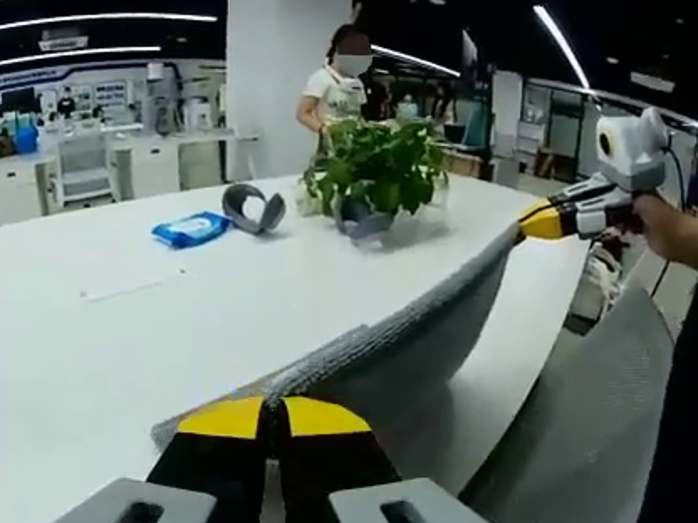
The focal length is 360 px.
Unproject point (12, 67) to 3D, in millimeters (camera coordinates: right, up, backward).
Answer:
(-5581, 3287, -3258)

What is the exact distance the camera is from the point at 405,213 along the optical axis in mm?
1112

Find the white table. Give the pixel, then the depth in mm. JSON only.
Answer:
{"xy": [47, 347], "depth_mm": 358}

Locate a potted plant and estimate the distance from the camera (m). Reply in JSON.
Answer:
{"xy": [378, 175], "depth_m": 0.856}

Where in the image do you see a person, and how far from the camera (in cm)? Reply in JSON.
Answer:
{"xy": [338, 79], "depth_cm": 175.7}

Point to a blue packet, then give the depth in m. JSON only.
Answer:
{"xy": [192, 228], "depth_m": 0.773}

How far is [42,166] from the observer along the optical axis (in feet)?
6.091

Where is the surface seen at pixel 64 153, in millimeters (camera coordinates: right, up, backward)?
(-2087, 790, -1927)

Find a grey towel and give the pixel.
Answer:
(408, 339)

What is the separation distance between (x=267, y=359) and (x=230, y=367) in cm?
5.0

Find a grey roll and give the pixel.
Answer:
(254,208)

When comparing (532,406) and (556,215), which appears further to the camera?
(532,406)

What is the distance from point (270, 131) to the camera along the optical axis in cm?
332.0

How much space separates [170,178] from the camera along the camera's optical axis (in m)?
2.629

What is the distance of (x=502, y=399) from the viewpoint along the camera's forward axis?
1.353 ft

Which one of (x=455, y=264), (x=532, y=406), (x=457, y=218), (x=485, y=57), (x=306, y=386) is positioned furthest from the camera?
(x=485, y=57)

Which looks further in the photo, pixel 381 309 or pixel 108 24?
pixel 108 24

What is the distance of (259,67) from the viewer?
321.1cm

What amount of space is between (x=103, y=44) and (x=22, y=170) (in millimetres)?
4381

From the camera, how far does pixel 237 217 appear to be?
85.5cm

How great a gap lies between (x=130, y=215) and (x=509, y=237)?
96.6cm

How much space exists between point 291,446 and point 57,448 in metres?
0.351

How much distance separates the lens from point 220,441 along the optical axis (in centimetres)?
7.8
